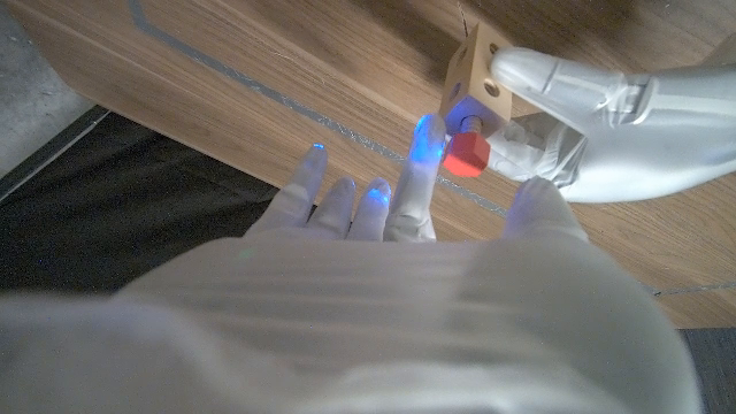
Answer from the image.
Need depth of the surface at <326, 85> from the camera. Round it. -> The camera is 35 centimeters from the surface at <326, 85>.
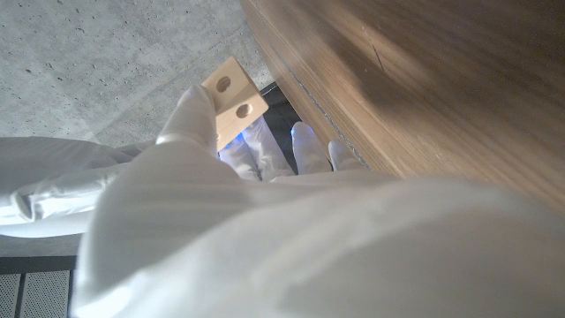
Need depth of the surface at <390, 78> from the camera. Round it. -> The camera is 17 centimeters from the surface at <390, 78>.
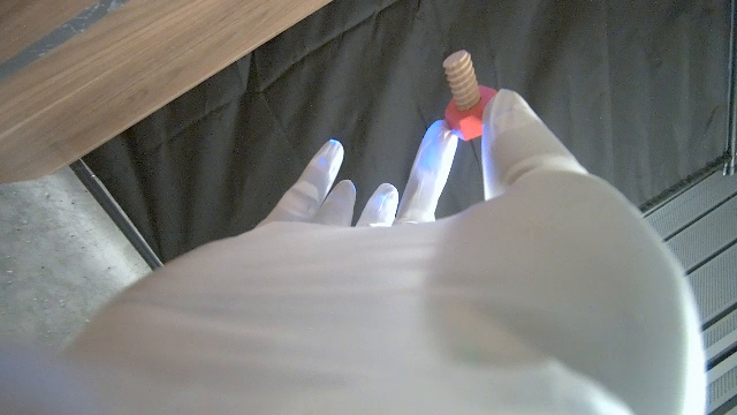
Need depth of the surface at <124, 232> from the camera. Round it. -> The camera is 56 centimeters from the surface at <124, 232>.
